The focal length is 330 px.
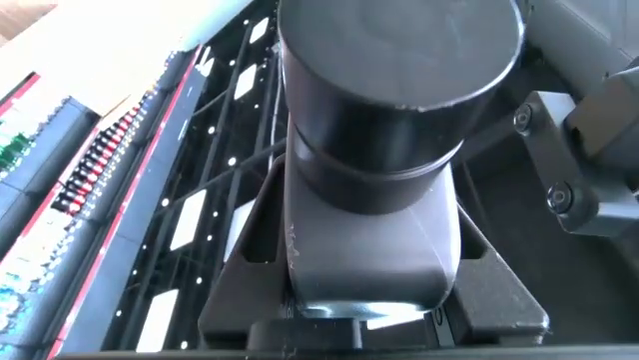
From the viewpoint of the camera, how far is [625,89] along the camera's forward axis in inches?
6.47

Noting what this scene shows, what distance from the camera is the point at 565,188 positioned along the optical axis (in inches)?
6.99

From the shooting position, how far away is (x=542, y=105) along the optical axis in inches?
8.18

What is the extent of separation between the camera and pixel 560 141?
188 mm

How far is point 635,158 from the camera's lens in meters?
0.17

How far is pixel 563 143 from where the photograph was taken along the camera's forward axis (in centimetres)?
18.6

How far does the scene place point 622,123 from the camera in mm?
162

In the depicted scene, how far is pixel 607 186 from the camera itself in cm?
16.8

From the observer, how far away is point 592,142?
0.577 feet
